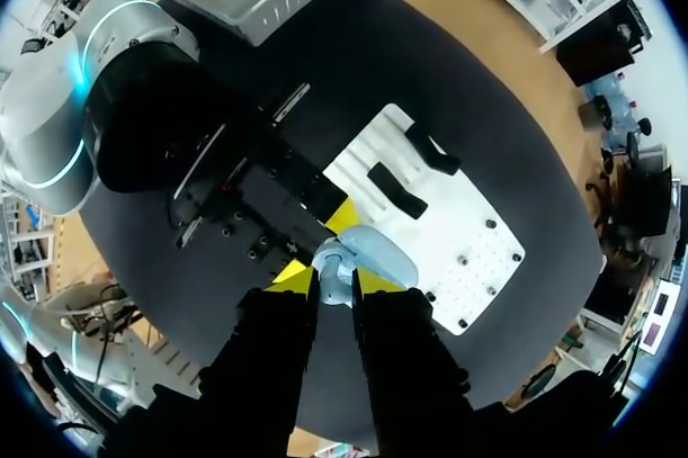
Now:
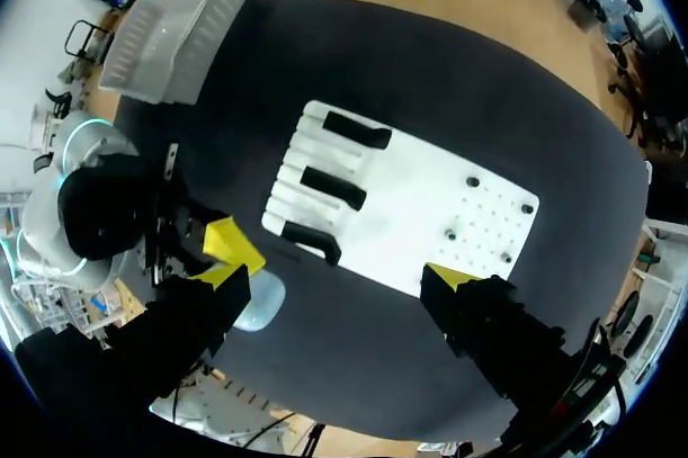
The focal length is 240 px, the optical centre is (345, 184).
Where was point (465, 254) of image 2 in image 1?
[465, 279]
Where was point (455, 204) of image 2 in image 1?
[472, 237]
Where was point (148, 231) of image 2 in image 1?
[219, 172]
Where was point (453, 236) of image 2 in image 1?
[465, 262]
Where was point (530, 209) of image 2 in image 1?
[519, 259]
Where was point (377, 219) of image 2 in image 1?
[410, 230]
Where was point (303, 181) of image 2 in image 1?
[369, 175]
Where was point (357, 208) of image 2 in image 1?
[414, 217]
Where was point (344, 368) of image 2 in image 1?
[322, 362]
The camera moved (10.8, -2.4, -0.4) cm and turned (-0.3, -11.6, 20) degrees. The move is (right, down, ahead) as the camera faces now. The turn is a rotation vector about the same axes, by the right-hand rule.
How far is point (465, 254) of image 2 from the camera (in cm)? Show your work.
Same point in image 1: (465, 279)
Lens distortion: too large to triangulate
Estimated depth ≈ 22.8 cm
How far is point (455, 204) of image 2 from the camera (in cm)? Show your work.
Same point in image 1: (472, 237)
Lens distortion: too large to triangulate
Estimated depth ≈ 23.0 cm
